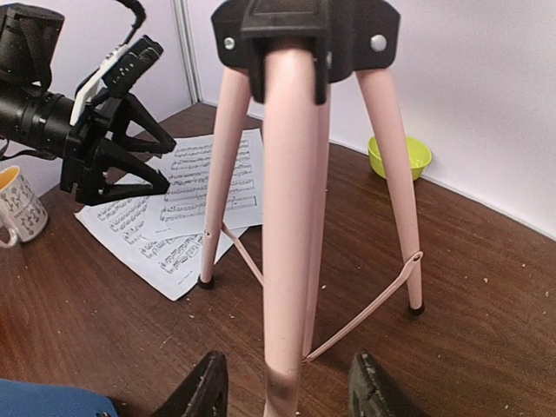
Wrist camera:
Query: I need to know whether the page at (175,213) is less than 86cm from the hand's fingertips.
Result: Yes
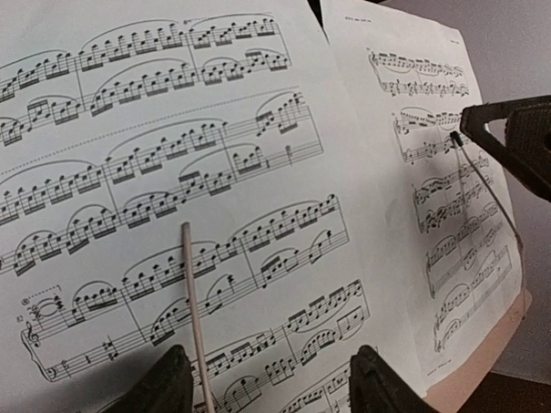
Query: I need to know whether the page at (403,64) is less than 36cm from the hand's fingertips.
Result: Yes
